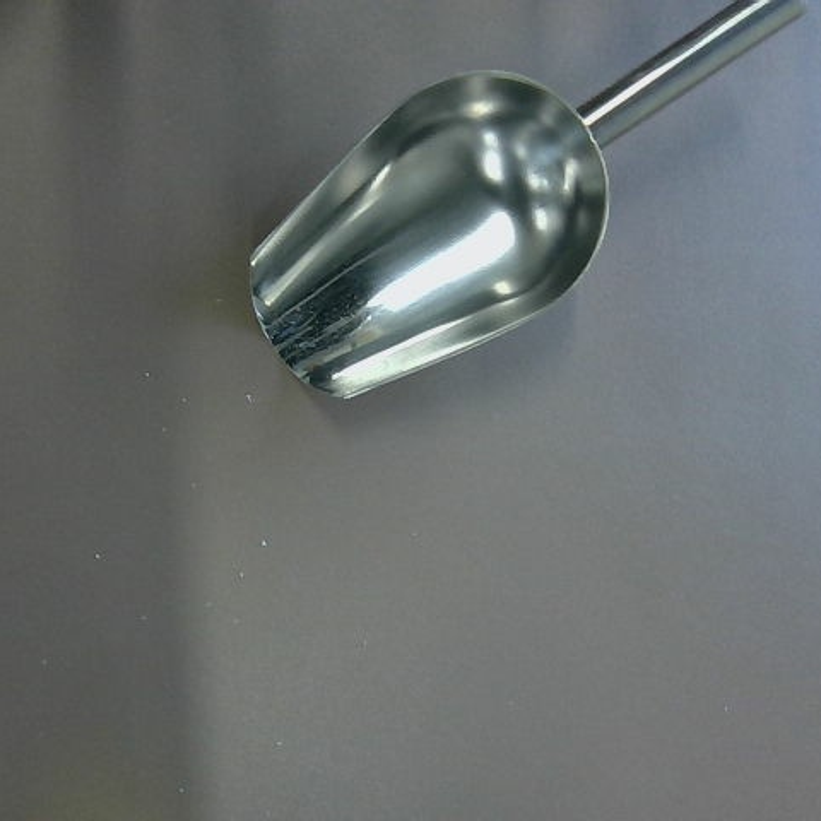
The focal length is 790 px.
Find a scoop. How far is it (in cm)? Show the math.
Location: (459, 221)
Endpoints: (451, 79), (598, 246)
Apparent size = √((598 − 451)² + (246 − 79)²) = 222 px
True size ≈ 8.5 cm
Distance from the camera = focal length × true size / apparent size = 790 × 8.5 / 222 = 30.2 cm
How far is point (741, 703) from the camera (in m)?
0.352
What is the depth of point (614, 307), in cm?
34.6
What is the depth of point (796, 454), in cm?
35.1
